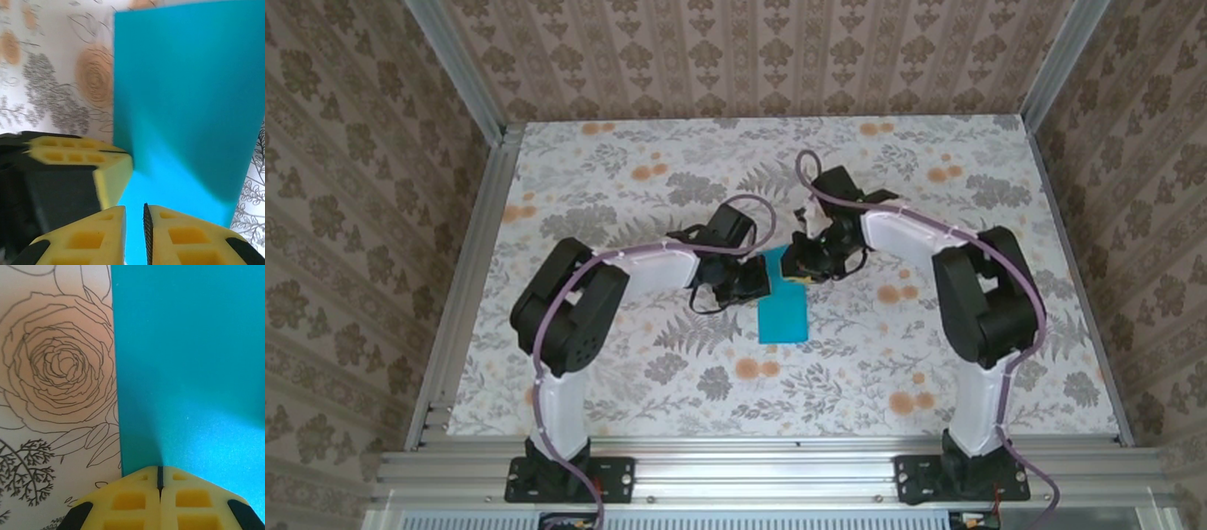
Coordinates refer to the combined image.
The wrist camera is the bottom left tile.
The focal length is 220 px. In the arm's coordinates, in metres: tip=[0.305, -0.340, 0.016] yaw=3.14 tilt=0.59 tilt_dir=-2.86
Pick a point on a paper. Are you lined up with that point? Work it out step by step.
Paper: pixel (214, 375)
Spot straight below the gripper: (157, 474)
Gap right in the picture ≈ 0.030 m
Gap up in the picture ≈ 0.040 m
Picture right, in the arm's axes = (cos(yaw), sin(yaw)) = (cos(3.14), sin(3.14)) = (-1.000, 0.002)
Picture up, in the arm's axes = (-sin(yaw), cos(yaw)) = (-0.002, -1.000)
Move = gap right · picture right + gap up · picture up = 0.030 · (-1.000, 0.002) + 0.040 · (-0.002, -1.000) = (-0.030, -0.040) m
Goal = tip + move = (0.305, -0.340) + (-0.030, -0.040) = (0.275, -0.380) m
Distance to move = √((-0.030)² + (-0.040)²) = 0.050 m
Lined up (within 0.02 m)? 0.050 ≥ 0.02, so no
